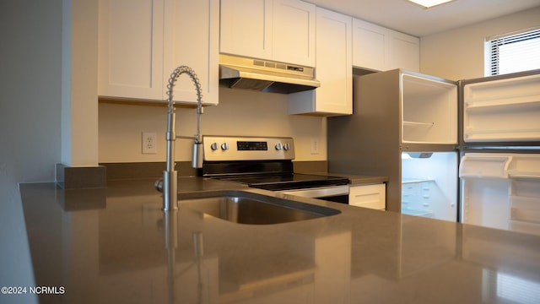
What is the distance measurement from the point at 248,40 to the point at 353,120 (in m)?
1.13

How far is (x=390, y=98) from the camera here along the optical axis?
106 inches

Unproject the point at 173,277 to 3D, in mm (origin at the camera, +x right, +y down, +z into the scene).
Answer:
(-137, 178, 522)

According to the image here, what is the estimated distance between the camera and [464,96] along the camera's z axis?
2.99m

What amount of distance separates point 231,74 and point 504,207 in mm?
2320

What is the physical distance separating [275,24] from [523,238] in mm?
2040

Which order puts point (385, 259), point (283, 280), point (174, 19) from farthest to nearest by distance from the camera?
point (174, 19), point (385, 259), point (283, 280)

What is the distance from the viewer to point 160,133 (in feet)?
7.68

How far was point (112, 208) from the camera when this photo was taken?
1.17 m

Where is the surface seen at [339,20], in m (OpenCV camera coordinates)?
(0.54, -1.02, 2.85)

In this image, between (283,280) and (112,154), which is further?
(112,154)

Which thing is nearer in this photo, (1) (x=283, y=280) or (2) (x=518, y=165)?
(1) (x=283, y=280)

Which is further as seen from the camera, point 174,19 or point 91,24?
point 174,19

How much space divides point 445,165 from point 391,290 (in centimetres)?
290

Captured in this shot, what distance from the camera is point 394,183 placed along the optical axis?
2701 millimetres

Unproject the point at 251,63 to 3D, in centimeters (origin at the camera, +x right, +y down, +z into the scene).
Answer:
(-12, -57, 239)

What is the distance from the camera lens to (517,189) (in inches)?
105

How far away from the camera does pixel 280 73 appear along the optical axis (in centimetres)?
249

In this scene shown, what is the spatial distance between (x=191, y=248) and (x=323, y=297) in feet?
1.01

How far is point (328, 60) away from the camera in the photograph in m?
2.78

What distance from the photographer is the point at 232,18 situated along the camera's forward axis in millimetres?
2299

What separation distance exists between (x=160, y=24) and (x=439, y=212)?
8.45 feet

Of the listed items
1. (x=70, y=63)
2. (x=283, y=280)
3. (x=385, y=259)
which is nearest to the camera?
(x=283, y=280)
